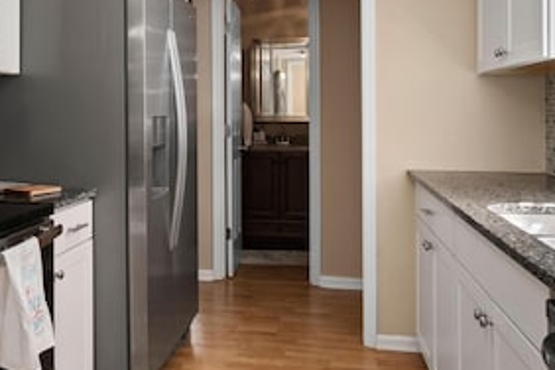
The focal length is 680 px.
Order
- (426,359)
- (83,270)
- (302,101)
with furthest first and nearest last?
(302,101) > (426,359) > (83,270)

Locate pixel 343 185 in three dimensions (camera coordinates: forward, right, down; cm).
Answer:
(490, 44, 0)

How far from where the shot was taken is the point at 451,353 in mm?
2713

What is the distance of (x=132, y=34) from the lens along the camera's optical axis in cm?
266

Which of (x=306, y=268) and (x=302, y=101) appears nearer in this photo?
(x=306, y=268)

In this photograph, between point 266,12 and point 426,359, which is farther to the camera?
point 266,12

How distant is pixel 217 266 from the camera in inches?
195

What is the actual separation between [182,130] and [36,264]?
4.34 feet

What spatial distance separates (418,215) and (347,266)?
55.7 inches

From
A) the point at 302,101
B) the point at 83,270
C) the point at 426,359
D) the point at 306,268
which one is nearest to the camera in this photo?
the point at 83,270

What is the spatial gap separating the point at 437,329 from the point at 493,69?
49.1 inches

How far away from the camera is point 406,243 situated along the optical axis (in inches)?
149

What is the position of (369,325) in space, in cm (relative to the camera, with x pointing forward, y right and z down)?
(378, 46, 73)

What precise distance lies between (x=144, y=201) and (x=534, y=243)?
1.54 meters

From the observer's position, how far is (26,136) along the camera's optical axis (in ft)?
8.99

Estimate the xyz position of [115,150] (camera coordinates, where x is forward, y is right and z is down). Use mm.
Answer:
(2713, -662, -140)

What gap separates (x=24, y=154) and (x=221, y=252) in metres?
2.38

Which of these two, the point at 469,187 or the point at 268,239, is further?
the point at 268,239

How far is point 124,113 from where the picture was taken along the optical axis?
8.79ft

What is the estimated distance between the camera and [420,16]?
365 cm

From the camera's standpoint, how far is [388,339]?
12.4 ft

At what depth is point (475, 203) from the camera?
2.51 metres

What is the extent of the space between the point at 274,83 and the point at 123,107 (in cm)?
387
